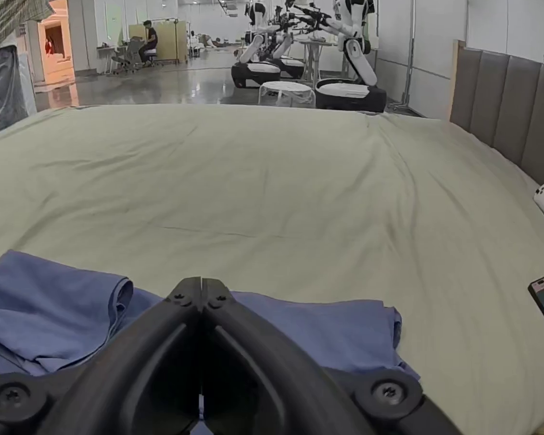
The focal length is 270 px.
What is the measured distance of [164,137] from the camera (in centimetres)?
67.1

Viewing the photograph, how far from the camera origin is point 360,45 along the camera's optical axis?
221.8 centimetres

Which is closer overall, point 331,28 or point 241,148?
point 241,148

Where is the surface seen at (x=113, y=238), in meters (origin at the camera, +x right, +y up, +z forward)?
(-0.219, -0.037, 0.341)

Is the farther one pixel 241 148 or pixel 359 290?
pixel 241 148

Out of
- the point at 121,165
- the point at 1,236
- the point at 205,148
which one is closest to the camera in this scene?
the point at 1,236

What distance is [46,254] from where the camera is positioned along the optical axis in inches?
11.27

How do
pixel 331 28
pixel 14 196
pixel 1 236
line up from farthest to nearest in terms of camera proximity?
pixel 331 28, pixel 14 196, pixel 1 236

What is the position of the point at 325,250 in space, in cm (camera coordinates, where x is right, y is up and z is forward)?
(7.5, -4.7, 38.0)

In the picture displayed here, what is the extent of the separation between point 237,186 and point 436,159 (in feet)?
1.905

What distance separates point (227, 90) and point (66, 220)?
12.415 ft

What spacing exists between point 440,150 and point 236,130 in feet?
2.104

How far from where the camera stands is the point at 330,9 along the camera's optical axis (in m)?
4.692

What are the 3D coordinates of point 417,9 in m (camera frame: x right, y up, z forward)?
(1.941, 2.263, 2.387)

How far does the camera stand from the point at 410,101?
3072 millimetres

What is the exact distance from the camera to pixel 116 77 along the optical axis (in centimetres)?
481.1

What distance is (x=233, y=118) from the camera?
0.863m

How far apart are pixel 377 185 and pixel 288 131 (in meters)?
0.343

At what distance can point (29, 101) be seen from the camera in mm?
1829

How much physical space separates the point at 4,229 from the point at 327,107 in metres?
2.610

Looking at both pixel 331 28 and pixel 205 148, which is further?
pixel 331 28

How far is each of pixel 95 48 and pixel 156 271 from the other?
7.571m

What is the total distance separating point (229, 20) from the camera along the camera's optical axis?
20.020 feet
